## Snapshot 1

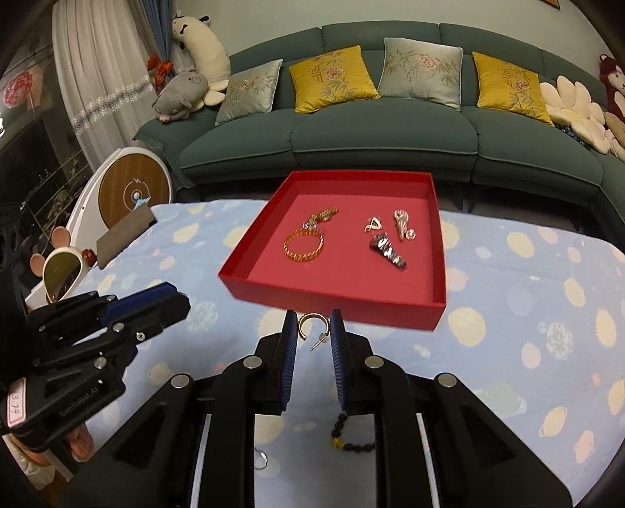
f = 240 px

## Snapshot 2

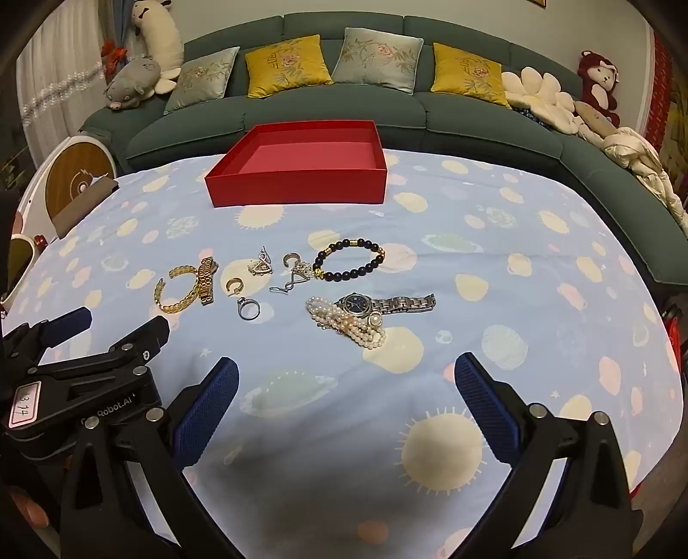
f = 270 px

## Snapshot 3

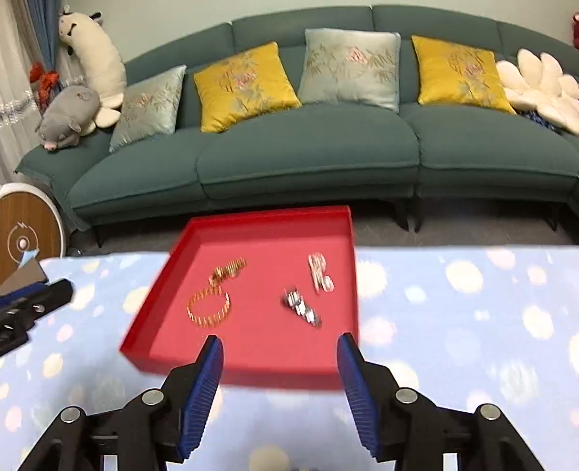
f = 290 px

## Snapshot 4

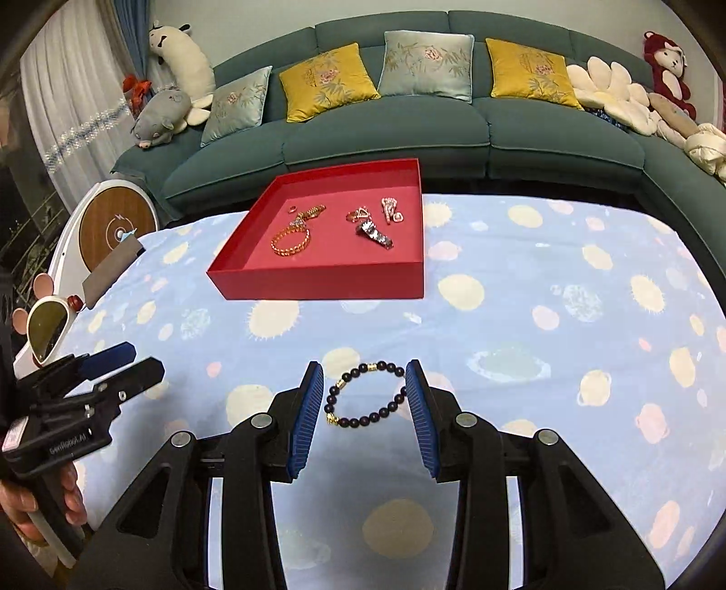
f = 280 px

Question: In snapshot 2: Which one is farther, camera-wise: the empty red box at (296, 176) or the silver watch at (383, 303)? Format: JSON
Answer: {"estimate": "empty red box"}

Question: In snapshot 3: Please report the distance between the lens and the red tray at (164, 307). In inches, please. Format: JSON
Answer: {"estimate_in": 13.5}

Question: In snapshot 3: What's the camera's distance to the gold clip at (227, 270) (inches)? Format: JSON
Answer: {"estimate_in": 15.4}

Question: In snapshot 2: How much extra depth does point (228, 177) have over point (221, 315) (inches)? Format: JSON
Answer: {"estimate_in": 3.1}

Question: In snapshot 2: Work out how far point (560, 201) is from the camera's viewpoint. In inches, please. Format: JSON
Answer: {"estimate_in": 14.8}

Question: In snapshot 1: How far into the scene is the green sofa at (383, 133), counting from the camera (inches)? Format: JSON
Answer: {"estimate_in": 28.7}

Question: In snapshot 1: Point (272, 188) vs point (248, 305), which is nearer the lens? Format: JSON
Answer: {"estimate": "point (248, 305)"}

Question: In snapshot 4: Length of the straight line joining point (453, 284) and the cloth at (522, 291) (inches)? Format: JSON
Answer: {"estimate_in": 2.9}

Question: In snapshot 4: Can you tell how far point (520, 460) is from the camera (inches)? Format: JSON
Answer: {"estimate_in": 2.4}

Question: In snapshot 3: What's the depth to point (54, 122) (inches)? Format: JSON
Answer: {"estimate_in": 36.8}

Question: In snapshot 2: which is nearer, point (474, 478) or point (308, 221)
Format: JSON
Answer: {"estimate": "point (474, 478)"}

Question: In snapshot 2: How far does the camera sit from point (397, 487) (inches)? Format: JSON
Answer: {"estimate_in": 5.1}

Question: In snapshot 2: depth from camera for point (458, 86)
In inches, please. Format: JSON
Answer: {"estimate_in": 37.2}

